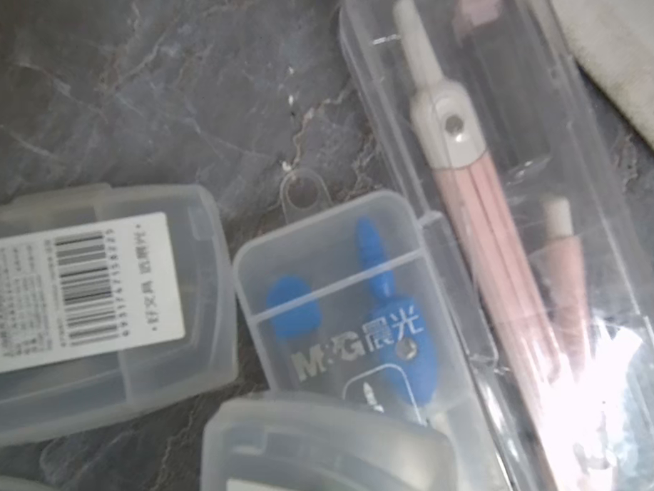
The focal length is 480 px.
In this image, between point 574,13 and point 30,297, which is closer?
point 30,297

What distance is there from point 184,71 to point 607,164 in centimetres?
10.1

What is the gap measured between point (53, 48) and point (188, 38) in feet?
0.100

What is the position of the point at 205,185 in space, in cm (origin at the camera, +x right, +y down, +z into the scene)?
(-2.8, -1.2, 11.4)

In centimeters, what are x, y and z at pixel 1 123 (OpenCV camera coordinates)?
(-7.4, -2.5, 11.1)

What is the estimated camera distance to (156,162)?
113 mm

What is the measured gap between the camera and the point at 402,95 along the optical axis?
0.112 m

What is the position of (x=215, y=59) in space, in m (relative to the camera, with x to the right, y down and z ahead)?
(-0.026, -0.040, 0.118)

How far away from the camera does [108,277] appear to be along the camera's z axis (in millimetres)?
81

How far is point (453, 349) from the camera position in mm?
101

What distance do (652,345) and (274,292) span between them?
0.304 feet

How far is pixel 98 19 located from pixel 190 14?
2.1 centimetres

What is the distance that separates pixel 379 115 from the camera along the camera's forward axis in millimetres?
114

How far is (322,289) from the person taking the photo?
100 millimetres

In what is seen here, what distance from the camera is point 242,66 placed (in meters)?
0.118

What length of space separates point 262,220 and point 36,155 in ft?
0.173

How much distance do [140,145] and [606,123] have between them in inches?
4.44

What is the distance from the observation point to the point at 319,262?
100 mm

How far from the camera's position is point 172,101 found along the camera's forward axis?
11.6cm

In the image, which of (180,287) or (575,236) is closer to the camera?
(180,287)
